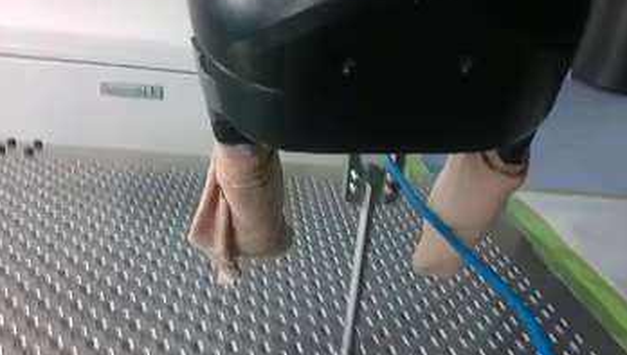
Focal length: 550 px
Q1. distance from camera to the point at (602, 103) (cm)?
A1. It's 107 centimetres away.

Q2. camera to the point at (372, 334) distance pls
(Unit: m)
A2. Maybe 0.36 metres.

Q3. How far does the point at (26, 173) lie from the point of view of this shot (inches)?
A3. It's about 22 inches away.

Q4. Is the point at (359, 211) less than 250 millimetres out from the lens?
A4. nope

